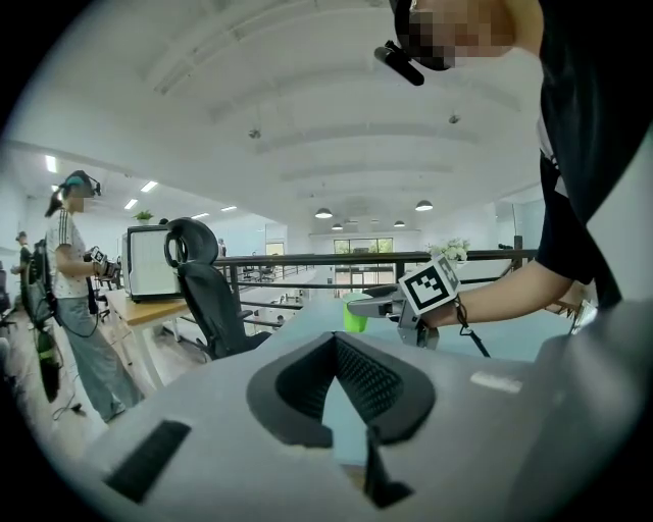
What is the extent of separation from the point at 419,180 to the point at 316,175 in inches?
135.08

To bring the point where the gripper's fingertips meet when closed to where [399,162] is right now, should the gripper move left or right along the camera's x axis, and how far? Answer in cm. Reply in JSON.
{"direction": "right", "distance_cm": 191.8}

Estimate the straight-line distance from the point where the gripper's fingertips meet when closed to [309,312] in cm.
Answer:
66.7

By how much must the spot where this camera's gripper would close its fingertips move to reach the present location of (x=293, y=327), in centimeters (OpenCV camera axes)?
(-15.7, 21.9, 45.8)

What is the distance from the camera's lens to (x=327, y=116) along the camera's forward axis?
236.4 centimetres

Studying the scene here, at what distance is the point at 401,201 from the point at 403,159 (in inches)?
98.66

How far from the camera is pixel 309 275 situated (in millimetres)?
6988

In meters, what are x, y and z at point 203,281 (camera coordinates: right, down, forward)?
(-0.381, 0.070, 0.382)

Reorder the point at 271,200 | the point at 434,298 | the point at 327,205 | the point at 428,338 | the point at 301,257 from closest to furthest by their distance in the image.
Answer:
the point at 434,298, the point at 428,338, the point at 301,257, the point at 271,200, the point at 327,205

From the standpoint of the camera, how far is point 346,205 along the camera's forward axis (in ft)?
20.66

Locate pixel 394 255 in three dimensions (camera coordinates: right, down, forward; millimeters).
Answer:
(438, -23, 1025)

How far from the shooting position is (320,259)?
3.619ft

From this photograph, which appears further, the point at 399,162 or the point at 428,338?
the point at 399,162

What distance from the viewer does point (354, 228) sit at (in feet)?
22.70

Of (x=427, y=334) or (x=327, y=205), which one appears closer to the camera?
(x=427, y=334)

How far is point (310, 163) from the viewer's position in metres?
3.91

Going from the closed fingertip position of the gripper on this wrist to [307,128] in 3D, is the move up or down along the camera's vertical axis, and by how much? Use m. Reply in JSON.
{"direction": "up", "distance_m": 2.790}

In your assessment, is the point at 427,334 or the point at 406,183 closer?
the point at 427,334

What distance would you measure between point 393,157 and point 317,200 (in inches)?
129.33

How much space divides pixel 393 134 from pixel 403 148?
59.9cm

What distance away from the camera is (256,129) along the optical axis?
1761 mm

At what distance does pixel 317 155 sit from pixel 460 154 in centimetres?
384.9

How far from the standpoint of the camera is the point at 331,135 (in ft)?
9.48

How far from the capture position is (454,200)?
4.14 m

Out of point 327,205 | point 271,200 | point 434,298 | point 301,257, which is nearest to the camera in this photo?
point 434,298

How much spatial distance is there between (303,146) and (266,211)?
84.86 inches

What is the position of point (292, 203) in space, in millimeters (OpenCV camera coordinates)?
(-1510, -2157, 5710)
